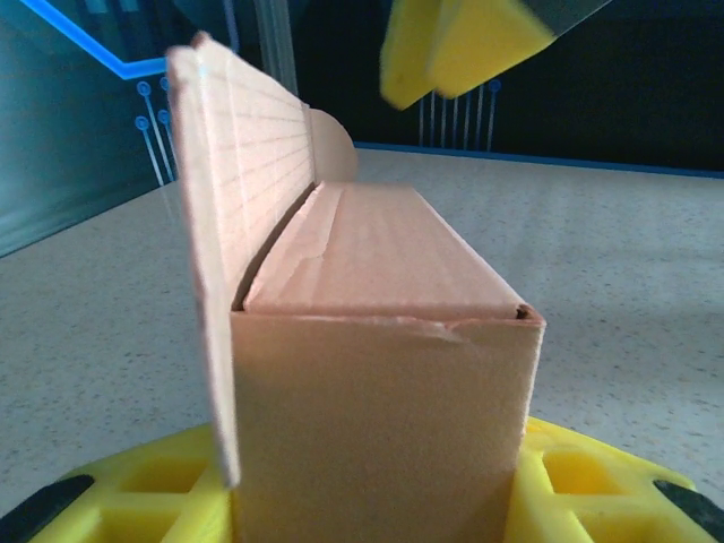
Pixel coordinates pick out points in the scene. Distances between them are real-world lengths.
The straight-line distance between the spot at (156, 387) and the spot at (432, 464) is 264 mm.
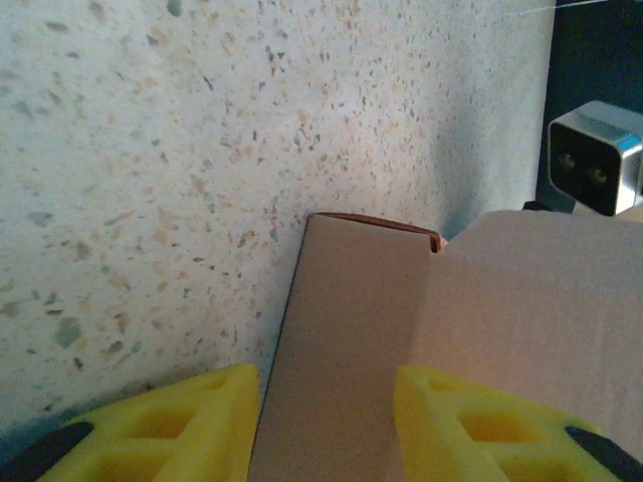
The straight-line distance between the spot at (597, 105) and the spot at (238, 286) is 191 mm.
